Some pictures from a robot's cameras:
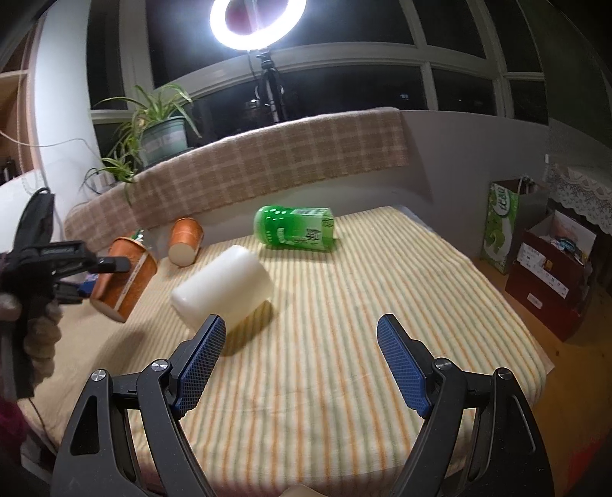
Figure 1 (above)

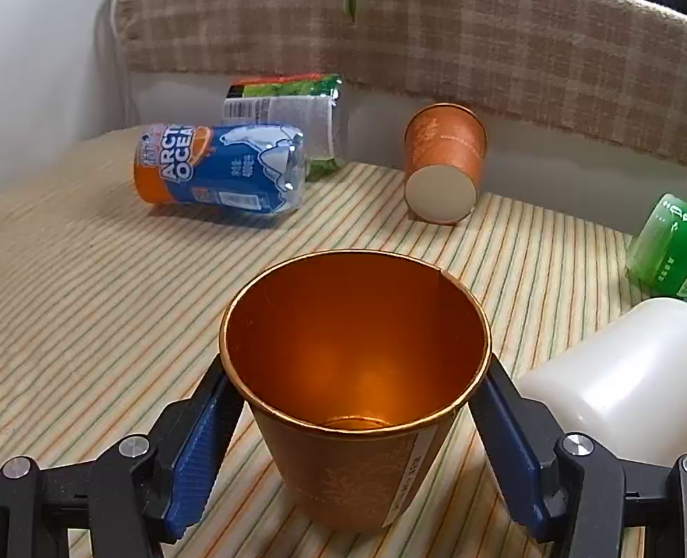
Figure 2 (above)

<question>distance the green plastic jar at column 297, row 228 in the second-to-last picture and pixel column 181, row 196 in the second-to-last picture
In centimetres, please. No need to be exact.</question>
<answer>28</answer>
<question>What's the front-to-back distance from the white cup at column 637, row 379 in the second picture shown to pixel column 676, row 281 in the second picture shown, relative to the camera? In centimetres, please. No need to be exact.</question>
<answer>10</answer>
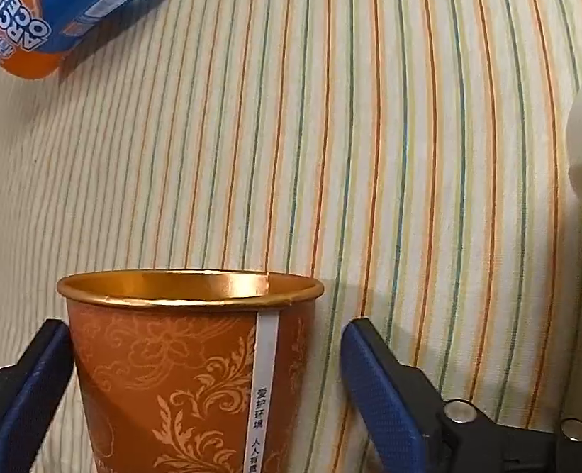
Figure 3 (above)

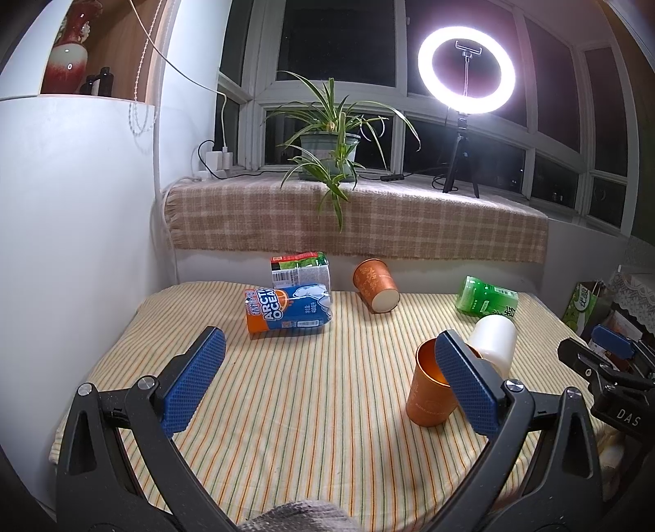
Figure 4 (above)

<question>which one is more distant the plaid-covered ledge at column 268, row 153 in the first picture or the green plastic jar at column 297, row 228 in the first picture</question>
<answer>plaid-covered ledge</answer>
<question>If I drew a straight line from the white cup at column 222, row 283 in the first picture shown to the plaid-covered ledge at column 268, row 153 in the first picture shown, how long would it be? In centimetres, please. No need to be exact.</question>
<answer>30</answer>
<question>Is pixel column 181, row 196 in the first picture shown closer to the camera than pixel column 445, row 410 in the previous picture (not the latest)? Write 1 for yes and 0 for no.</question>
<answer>0</answer>
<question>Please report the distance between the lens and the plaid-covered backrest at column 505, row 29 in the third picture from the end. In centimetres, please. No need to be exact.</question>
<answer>29</answer>
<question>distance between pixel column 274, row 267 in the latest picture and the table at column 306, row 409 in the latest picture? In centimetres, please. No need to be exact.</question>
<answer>23</answer>
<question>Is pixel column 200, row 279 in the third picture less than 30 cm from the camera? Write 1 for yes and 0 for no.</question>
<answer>1</answer>
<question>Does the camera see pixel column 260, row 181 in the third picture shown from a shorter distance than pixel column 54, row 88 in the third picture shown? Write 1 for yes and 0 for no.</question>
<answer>1</answer>
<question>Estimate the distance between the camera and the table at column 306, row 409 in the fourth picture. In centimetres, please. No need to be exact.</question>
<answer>24</answer>
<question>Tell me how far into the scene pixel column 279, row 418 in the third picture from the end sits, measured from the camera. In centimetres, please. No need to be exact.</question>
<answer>9</answer>
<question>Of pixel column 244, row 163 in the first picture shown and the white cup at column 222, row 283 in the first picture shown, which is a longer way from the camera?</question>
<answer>pixel column 244, row 163 in the first picture shown</answer>
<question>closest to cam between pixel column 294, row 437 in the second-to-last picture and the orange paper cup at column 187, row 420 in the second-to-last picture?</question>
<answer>orange paper cup at column 187, row 420 in the second-to-last picture</answer>
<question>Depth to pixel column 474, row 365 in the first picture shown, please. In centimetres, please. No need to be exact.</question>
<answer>14</answer>
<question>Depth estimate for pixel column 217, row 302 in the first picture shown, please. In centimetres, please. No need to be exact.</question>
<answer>21</answer>
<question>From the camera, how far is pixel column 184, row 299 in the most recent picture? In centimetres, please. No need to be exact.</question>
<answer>41</answer>
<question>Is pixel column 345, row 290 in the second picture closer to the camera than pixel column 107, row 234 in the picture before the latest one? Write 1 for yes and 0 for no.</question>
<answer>1</answer>
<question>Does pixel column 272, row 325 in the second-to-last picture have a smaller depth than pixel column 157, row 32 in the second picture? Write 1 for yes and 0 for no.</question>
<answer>1</answer>
